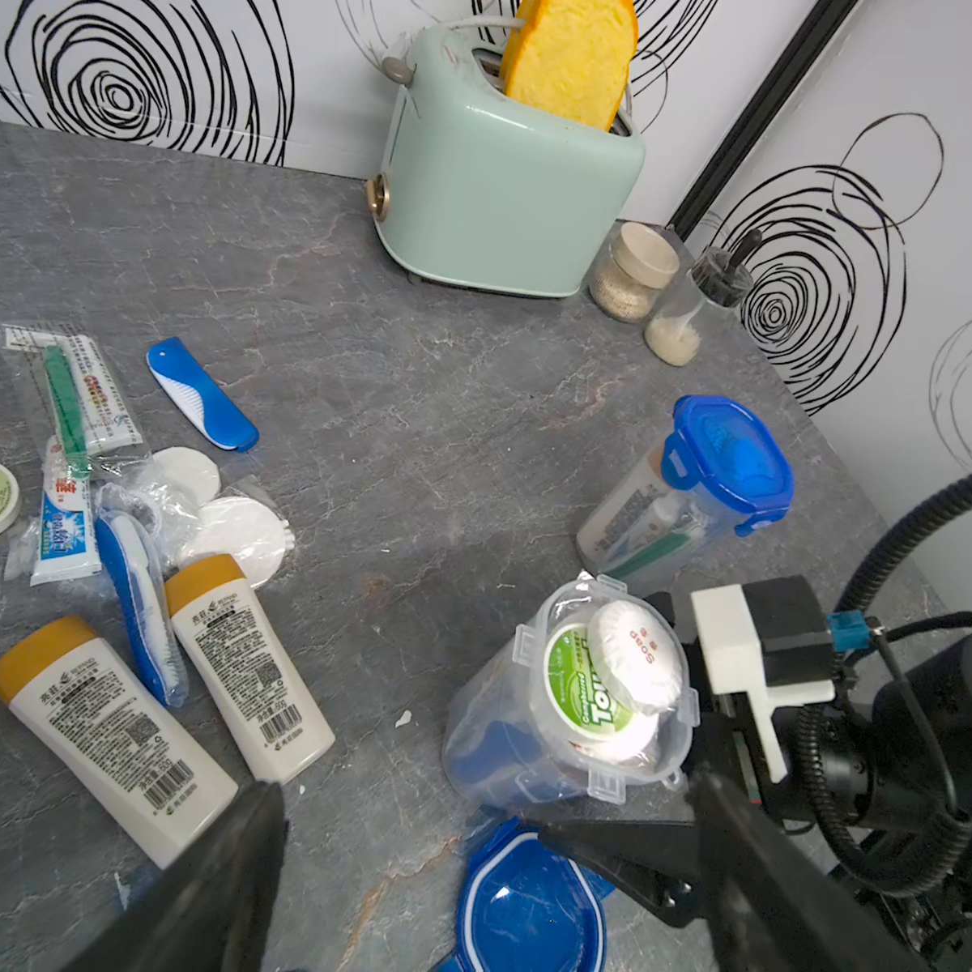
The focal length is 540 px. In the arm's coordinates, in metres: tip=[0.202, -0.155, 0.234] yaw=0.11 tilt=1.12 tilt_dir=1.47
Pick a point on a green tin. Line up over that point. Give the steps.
Green tin: pixel (581, 690)
Where the gripper would land: (295, 862)
Gap right in the picture ≈ 0.082 m
Gap up in the picture ≈ 0.050 m
Picture right, in the arm's axes = (cos(yaw), sin(yaw)) = (cos(0.11), sin(0.11)) = (0.994, 0.110)
Picture up, in the arm's axes = (-sin(yaw), cos(yaw)) = (-0.110, 0.994)
Move = gap right × picture right + gap up × picture up = 0.082 × (0.994, 0.110) + 0.050 × (-0.110, 0.994) = (0.076, 0.059) m
Goal = tip + move = (0.202, -0.155) + (0.076, 0.059) = (0.278, -0.096) m
Distance to move = √(0.076² + 0.059²) = 0.096 m
Lined up before the move (within 0.02 m)? 0.096 ≥ 0.02, so no
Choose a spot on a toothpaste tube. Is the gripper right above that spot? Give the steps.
Toothpaste tube: pixel (62, 523)
Where the gripper would land: (295, 862)
Gap right in the picture ≈ -0.148 m
Gap up in the picture ≈ 0.137 m
Picture right, in the arm's axes = (cos(yaw), sin(yaw)) = (cos(0.11), sin(0.11)) = (0.994, 0.110)
Picture up, in the arm's axes = (-sin(yaw), cos(yaw)) = (-0.110, 0.994)
Move = gap right × picture right + gap up × picture up = -0.148 × (0.994, 0.110) + 0.137 × (-0.110, 0.994) = (-0.162, 0.120) m
Goal = tip + move = (0.202, -0.155) + (-0.162, 0.120) = (0.040, -0.035) m
Distance to move = √((-0.162)² + 0.120²) = 0.202 m
Lined up (within 0.02 m)? 0.202 ≥ 0.02, so no
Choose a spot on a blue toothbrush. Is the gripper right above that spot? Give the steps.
Blue toothbrush: pixel (142, 607)
Where the gripper would land: (295, 862)
Gap right in the picture ≈ -0.099 m
Gap up in the picture ≈ 0.103 m
Picture right, in the arm's axes = (cos(yaw), sin(yaw)) = (cos(0.11), sin(0.11)) = (0.994, 0.110)
Picture up, in the arm's axes = (-sin(yaw), cos(yaw)) = (-0.110, 0.994)
Move = gap right × picture right + gap up × picture up = -0.099 × (0.994, 0.110) + 0.103 × (-0.110, 0.994) = (-0.110, 0.091) m
Goal = tip + move = (0.202, -0.155) + (-0.110, 0.091) = (0.092, -0.064) m
Distance to move = √((-0.110)² + 0.091²) = 0.143 m
Lined up (within 0.02 m)? 0.143 ≥ 0.02, so no
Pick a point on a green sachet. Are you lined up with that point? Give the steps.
Green sachet: pixel (70, 394)
Where the gripper would land: (295, 862)
Gap right in the picture ≈ -0.173 m
Gap up in the picture ≈ 0.213 m
Picture right, in the arm's axes = (cos(yaw), sin(yaw)) = (cos(0.11), sin(0.11)) = (0.994, 0.110)
Picture up, in the arm's axes = (-sin(yaw), cos(yaw)) = (-0.110, 0.994)
Move = gap right × picture right + gap up × picture up = -0.173 × (0.994, 0.110) + 0.213 × (-0.110, 0.994) = (-0.195, 0.193) m
Goal = tip + move = (0.202, -0.155) + (-0.195, 0.193) = (0.007, 0.038) m
Distance to move = √((-0.195)² + 0.193²) = 0.274 m
Lined up (within 0.02 m)? 0.274 ≥ 0.02, so no
